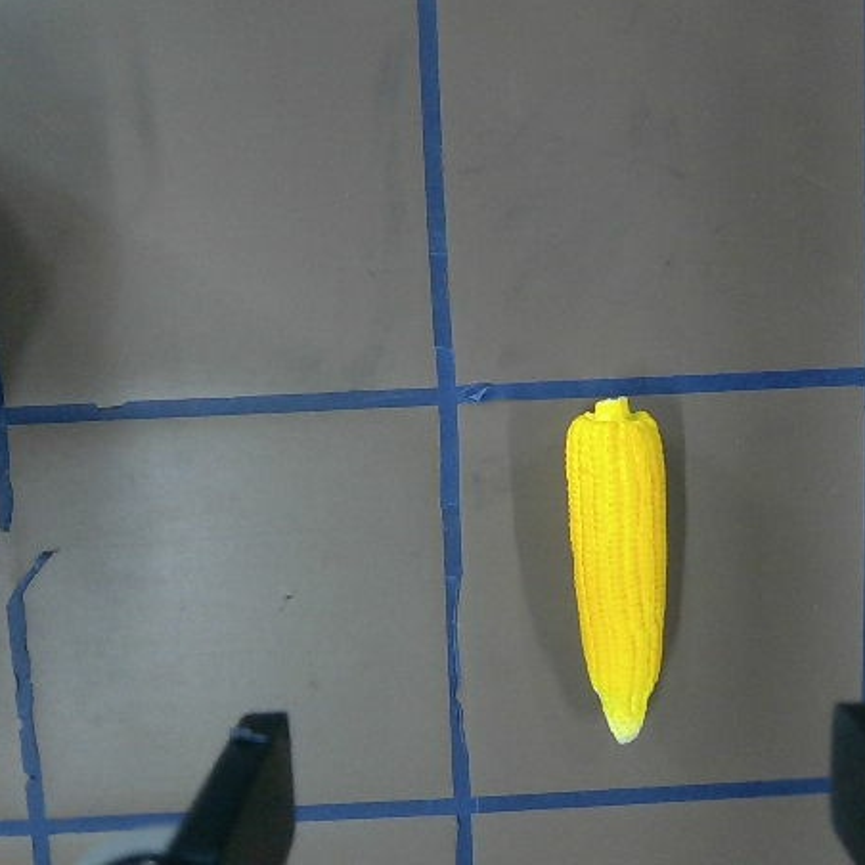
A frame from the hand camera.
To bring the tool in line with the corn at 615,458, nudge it right.
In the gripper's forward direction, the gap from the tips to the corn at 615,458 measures eleven inches.
